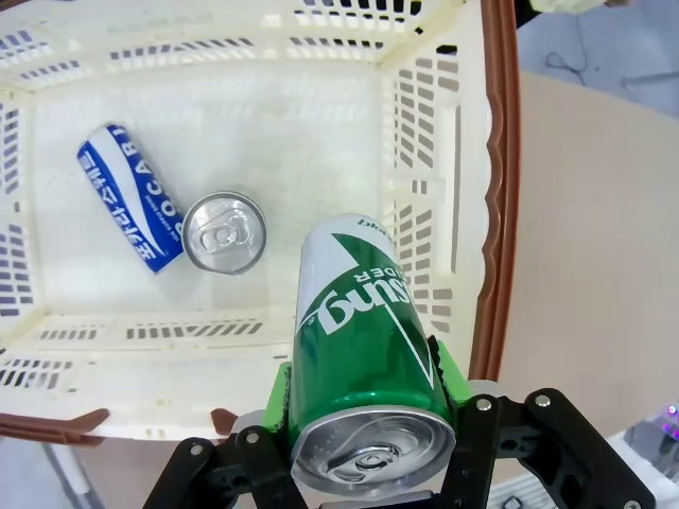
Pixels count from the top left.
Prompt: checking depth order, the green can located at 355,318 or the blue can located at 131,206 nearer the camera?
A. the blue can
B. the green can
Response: B

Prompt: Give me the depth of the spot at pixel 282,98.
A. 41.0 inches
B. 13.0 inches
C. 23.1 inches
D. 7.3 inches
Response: B

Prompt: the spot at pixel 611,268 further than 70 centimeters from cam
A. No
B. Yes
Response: A

